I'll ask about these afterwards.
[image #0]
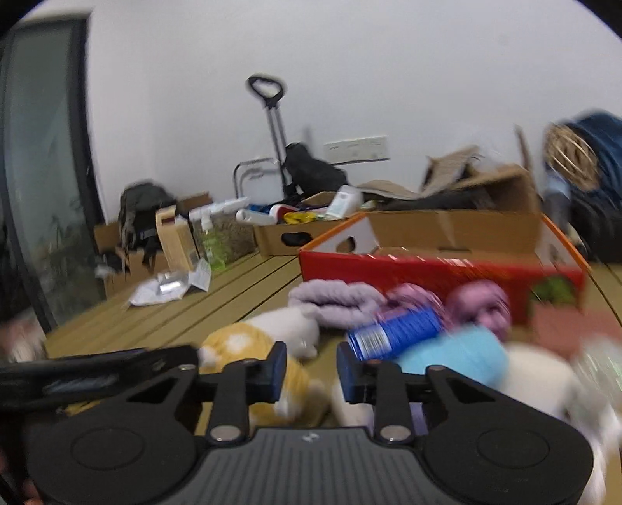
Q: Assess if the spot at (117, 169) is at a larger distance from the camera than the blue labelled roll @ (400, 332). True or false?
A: true
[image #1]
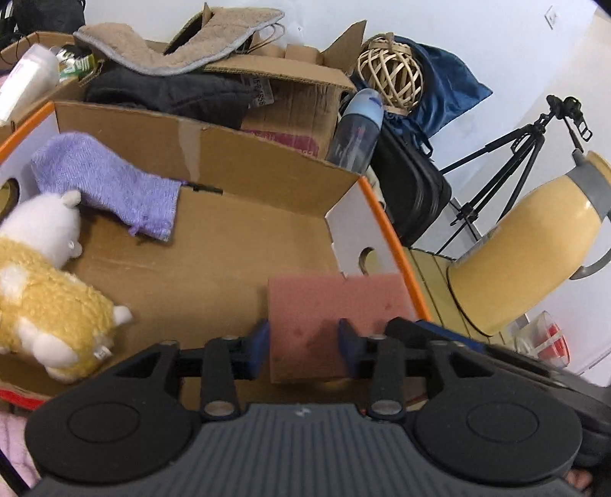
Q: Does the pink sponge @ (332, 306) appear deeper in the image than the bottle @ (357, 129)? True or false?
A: false
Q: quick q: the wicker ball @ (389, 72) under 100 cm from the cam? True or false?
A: true
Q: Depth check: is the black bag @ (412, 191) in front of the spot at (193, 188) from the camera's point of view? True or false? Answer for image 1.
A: false
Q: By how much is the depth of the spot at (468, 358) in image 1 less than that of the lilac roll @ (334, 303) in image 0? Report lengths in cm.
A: 19.7
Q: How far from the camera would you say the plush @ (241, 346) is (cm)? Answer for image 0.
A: 20.7
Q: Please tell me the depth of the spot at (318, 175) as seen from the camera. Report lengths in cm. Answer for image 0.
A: 87.2
